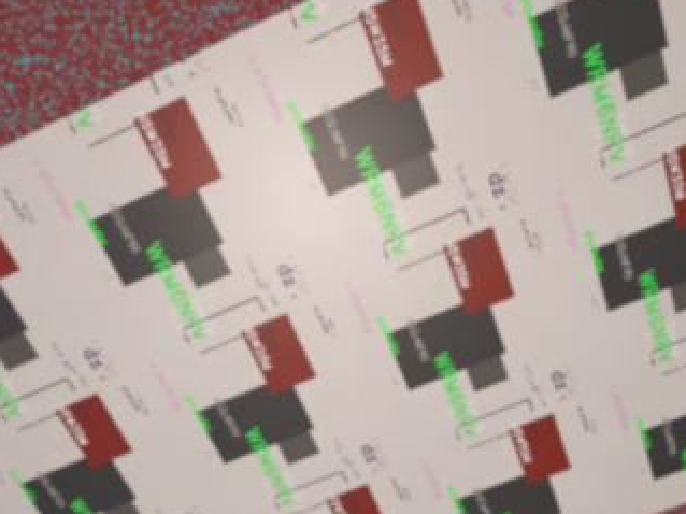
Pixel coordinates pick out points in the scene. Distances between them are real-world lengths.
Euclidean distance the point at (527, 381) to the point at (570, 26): 11.0 cm
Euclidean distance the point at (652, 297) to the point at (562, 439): 5.8 cm
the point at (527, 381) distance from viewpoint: 20.1 cm
